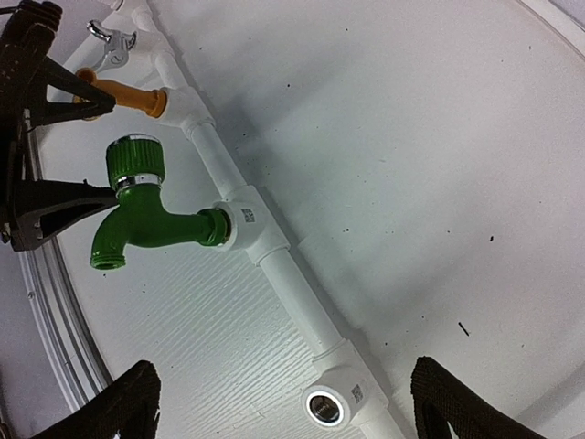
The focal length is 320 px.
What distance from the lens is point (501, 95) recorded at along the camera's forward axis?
239mm

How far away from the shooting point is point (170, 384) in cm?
27.6

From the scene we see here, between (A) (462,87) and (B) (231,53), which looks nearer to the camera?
(A) (462,87)

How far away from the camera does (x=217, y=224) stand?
215 mm

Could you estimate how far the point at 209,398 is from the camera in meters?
0.261

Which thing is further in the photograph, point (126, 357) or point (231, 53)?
point (231, 53)

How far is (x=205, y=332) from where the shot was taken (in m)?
0.277

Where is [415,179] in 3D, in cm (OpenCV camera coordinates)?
(11.0, -3.4, 25.1)

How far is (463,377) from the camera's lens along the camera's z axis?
20.3 centimetres

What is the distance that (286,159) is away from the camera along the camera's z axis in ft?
0.951

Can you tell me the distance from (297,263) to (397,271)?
0.274 ft

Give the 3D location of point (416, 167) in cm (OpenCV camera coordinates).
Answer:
(11.2, -4.5, 25.2)

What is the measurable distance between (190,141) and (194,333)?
0.623ft

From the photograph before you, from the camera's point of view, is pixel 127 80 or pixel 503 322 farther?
pixel 127 80

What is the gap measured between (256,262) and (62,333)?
0.304 meters

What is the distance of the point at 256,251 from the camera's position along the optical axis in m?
0.244

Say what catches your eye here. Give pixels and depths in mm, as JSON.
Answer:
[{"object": "green faucet", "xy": [137, 219], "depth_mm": 169}, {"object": "empty metal-lined socket", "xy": [326, 407], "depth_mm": 182}]

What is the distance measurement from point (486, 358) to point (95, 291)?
0.415 metres
